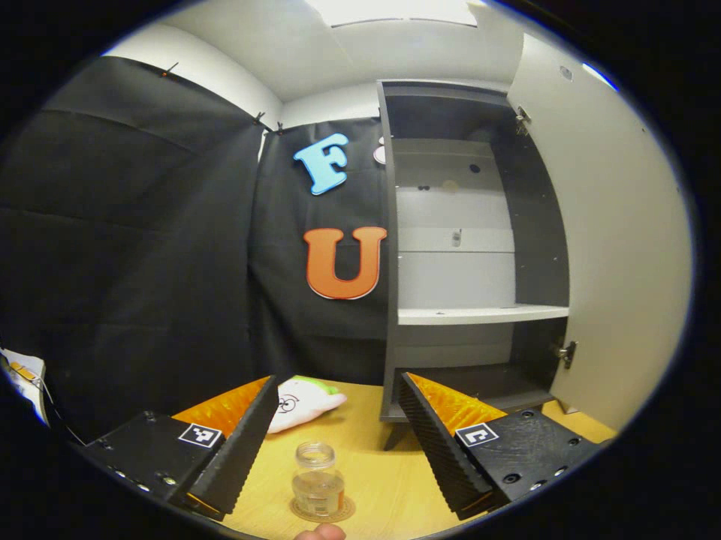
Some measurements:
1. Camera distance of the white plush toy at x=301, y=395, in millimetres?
I'd say 456 mm.
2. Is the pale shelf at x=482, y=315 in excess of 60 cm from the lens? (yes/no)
no
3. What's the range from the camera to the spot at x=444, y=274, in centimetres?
Depth: 57.6 cm.
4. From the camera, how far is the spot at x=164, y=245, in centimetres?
58.2 cm.
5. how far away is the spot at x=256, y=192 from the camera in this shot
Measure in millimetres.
Estimated at 905 mm.
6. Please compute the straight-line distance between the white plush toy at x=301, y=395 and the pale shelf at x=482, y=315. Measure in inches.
Looks like 16.3 in.
